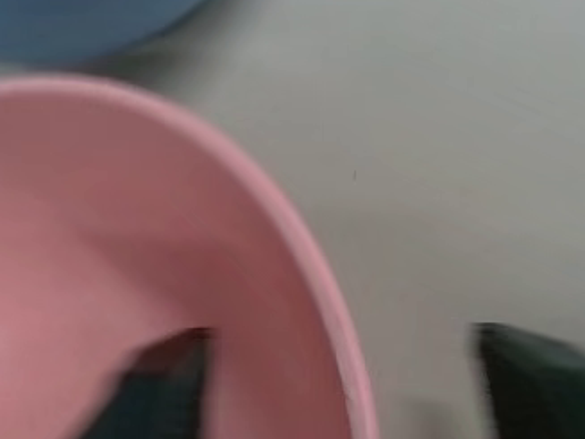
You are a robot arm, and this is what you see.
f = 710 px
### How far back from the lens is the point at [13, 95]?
11.7 cm.

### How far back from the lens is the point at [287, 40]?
17.7 cm.

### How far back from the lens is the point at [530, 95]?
15.0 cm.

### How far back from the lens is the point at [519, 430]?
8.3 cm.

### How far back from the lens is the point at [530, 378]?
8.2 cm.

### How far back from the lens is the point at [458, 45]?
16.1 cm.

